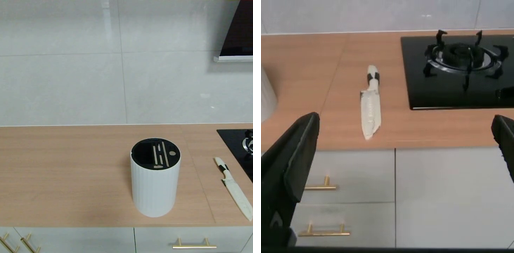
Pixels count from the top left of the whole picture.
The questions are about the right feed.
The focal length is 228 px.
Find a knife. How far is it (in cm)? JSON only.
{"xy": [371, 109], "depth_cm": 43.5}
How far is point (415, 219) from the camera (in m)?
0.691
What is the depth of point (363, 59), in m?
0.611
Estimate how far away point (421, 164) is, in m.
0.470
